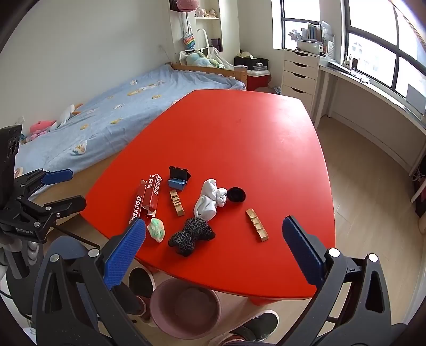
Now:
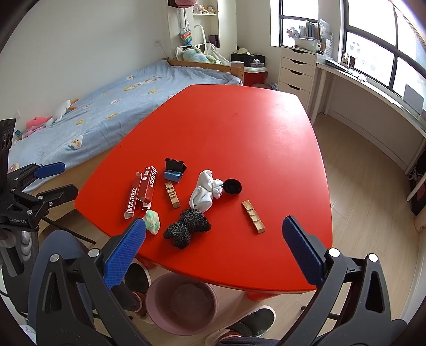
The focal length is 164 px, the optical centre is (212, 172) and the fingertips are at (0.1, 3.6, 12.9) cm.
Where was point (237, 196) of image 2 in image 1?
[241, 204]
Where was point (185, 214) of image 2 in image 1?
[189, 223]
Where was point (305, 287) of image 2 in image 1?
[307, 293]
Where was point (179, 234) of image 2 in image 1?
[183, 243]
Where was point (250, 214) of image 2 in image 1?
[254, 223]
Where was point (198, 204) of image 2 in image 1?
[202, 213]
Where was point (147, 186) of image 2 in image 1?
[152, 194]
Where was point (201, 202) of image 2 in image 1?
[205, 211]
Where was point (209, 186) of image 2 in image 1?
[213, 195]
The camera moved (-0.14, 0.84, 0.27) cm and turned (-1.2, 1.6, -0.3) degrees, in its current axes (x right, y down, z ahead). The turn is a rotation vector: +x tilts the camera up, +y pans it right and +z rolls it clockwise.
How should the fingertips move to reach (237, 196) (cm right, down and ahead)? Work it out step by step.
Same point in image 1: (241, 204)
Lens distortion: small
Without the rotation = (241, 204) rotated by (1.2, -1.6, 0.3) degrees = (236, 200)
Shift in y = 200 - 196 = 4 px, too small to triangulate
Estimated depth: about 27.1 cm
Right of the camera = (x - centre x) * depth / focal length = (237 - 212) * 27.1 / 164 = 4.1 cm
Down from the camera = (y - centre y) * depth / focal length = (196 - 172) * 27.1 / 164 = 4.0 cm
Offset = (right, down, depth) - fingertips = (4.1, 4.0, 27.1) - (0.1, 3.6, 12.9) = (4.0, 0.4, 14.2) cm
Is that point where the fingertips would close? no
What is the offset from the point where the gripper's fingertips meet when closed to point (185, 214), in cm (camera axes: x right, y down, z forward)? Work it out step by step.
Same point in image 1: (189, 223)
Lens distortion: small
Without the rotation = (189, 223) rotated by (1.2, -1.6, 0.3) degrees = (184, 219)
Shift in y = 219 - 214 = 5 px, too small to triangulate
Estimated depth: about 21.4 cm
Right of the camera = (x - centre x) * depth / focal length = (185 - 212) * 21.4 / 164 = -3.5 cm
Down from the camera = (y - centre y) * depth / focal length = (214 - 172) * 21.4 / 164 = 5.5 cm
Offset = (right, down, depth) - fingertips = (-3.5, 5.5, 21.4) - (0.1, 3.6, 12.9) = (-3.6, 1.9, 8.5) cm
Is that point where the fingertips would close? no
